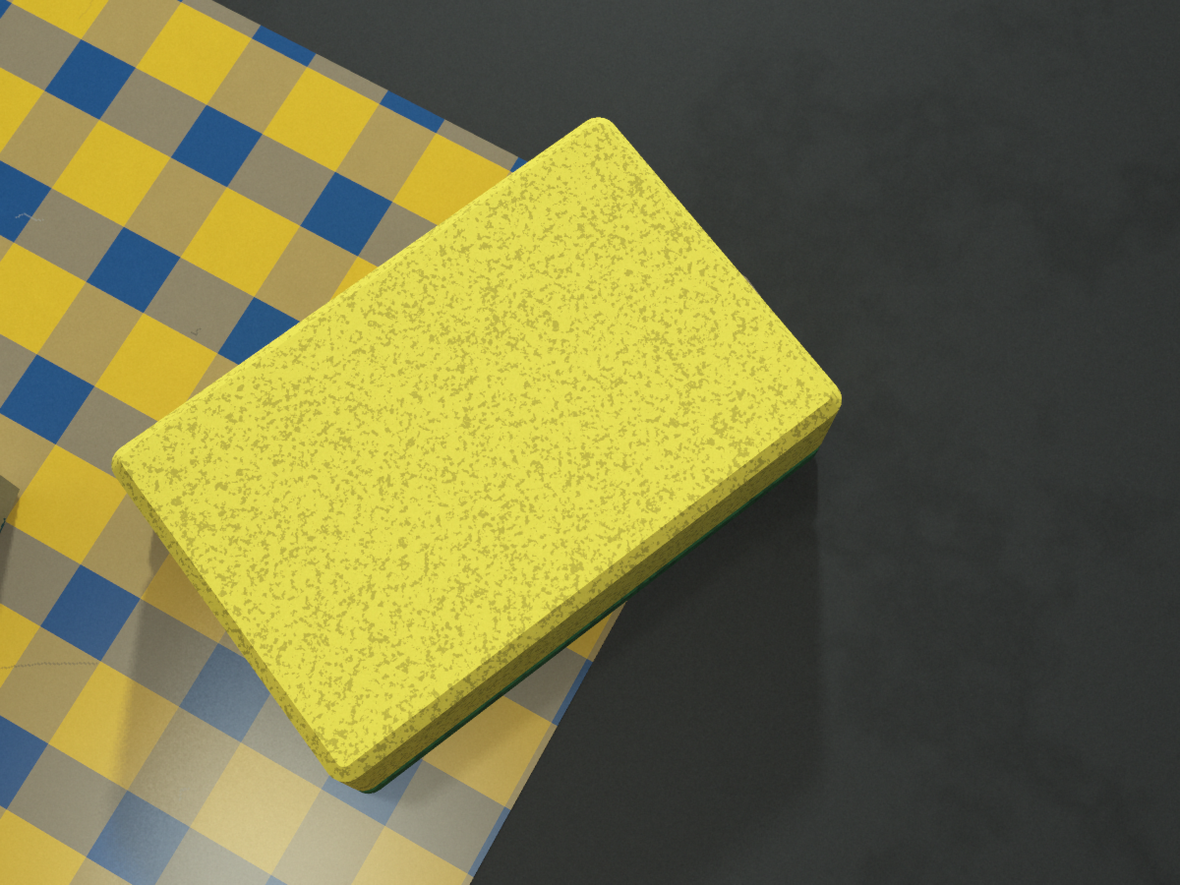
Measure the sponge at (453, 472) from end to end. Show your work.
Actual span ≈ 9.6 cm
Opposite edges: (228, 634), (736, 270)
Span in the image = sqrt((736 - 228)^2 + (634 - 270)^2) = 625 px
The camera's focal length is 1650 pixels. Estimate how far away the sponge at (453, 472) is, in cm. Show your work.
Depth = focal length * actual span / span in the image = 1650 * 9.6 / 625 = 25.3 cm
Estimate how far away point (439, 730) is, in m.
0.255
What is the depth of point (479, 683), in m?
0.244
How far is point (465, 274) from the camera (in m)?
0.260
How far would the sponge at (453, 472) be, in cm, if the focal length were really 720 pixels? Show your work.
Depth = focal length * actual span / span in the image = 720 * 9.6 / 625 = 11.1 cm
